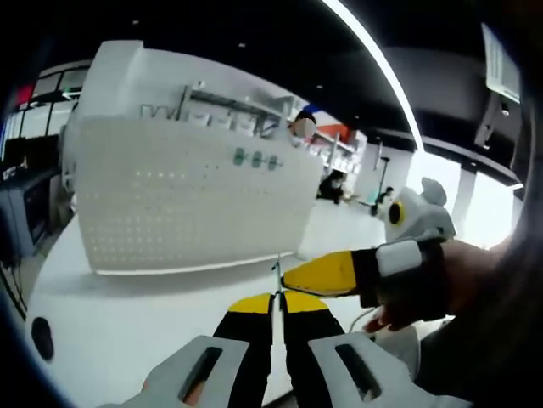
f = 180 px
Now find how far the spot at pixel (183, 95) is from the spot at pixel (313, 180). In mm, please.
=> 2637 millimetres
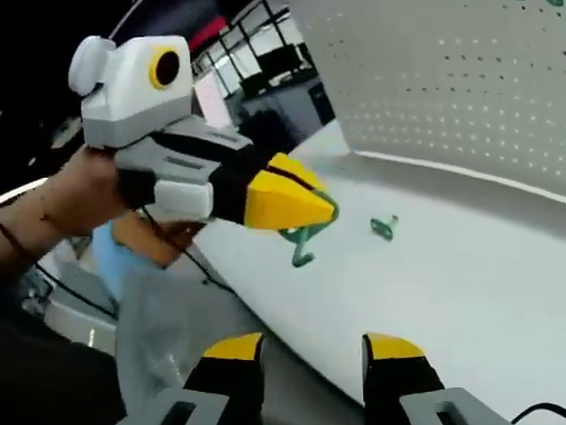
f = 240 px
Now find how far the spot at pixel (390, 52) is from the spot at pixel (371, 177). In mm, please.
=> 240 millimetres
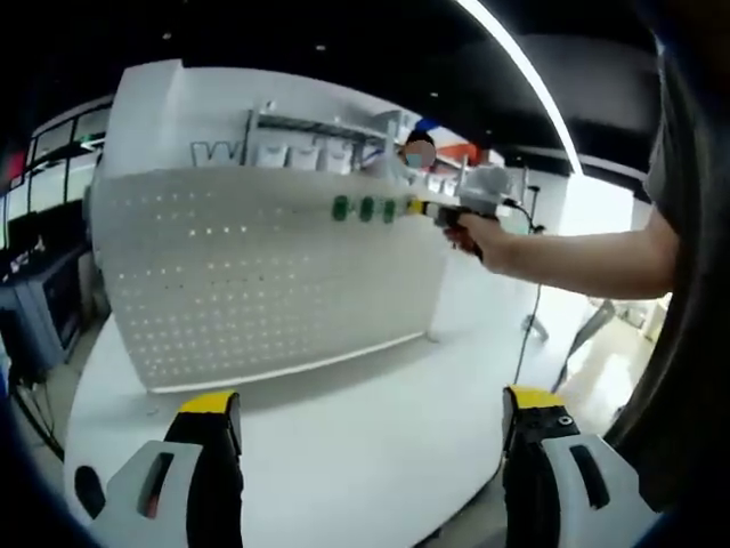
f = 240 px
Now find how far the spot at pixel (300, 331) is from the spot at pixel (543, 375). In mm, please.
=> 612 millimetres
